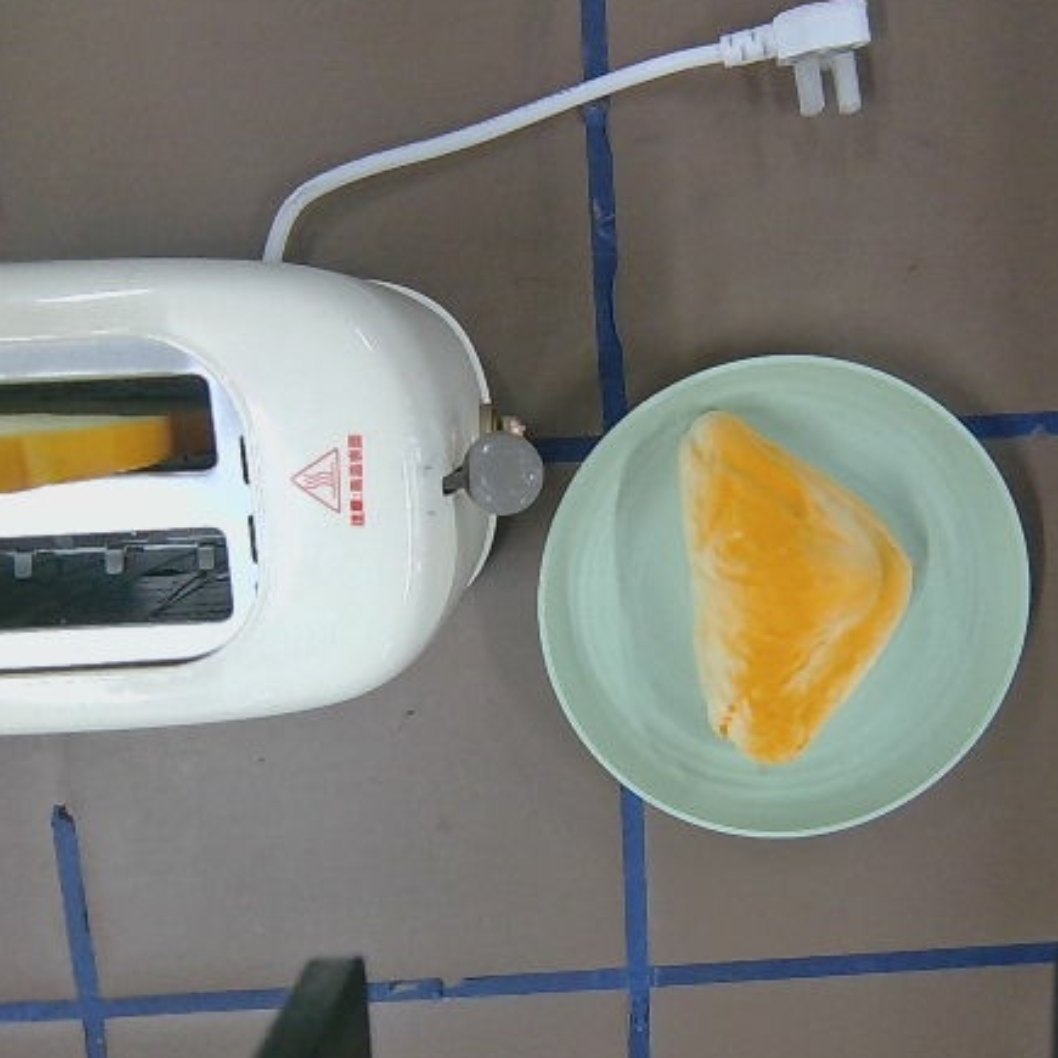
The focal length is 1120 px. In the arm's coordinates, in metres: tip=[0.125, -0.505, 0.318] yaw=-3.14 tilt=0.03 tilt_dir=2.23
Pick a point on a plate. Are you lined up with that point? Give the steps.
Plate: at (611, 572)
Going straight down, the gripper lands at: (636, 616)
Error right in the image ~ -0.010 m
Error up in the image ~ 0.019 m
Image right, in the arm's axes = (cos(yaw), sin(yaw)) = (cos(-3.14), sin(-3.14)) = (-1.000, -0.002)
Image up, in the arm's axes = (-sin(yaw), cos(yaw)) = (0.002, -1.000)
Move = error right * image right + error up * image up = -0.010 * (-1.000, -0.002) + 0.019 * (0.002, -1.000) = (0.010, -0.019) m
New position = tip + move = (0.125, -0.505) + (0.010, -0.019) = (0.135, -0.524) m
Length of the move = sqrt(0.010**2 + (-0.019)**2) = 0.021 m
Lined up (within 0.02 m)? 0.021 >= 0.02, so no
